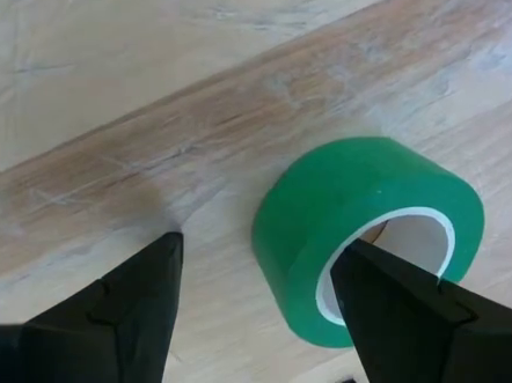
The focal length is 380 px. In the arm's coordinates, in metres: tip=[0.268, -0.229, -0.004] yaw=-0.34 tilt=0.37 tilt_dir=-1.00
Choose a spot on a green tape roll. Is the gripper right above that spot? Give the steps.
Green tape roll: pixel (361, 184)
Spot straight below the gripper: (252, 243)
Offset right in the picture ≈ 0.020 m
Offset up in the picture ≈ 0.026 m
Picture right, in the arm's axes = (cos(yaw), sin(yaw)) = (cos(-0.34), sin(-0.34)) = (0.943, -0.333)
Picture up, in the arm's axes = (-sin(yaw), cos(yaw)) = (0.333, 0.943)
Move = offset right × picture right + offset up × picture up = 0.020 × (0.943, -0.333) + 0.026 × (0.333, 0.943) = (0.028, 0.018) m
Target = tip + move = (0.268, -0.229) + (0.028, 0.018) = (0.296, -0.211) m
Length of the move = √(0.028² + 0.018²) = 0.033 m
Lined up (within 0.02 m)? 0.033 ≥ 0.02, so no
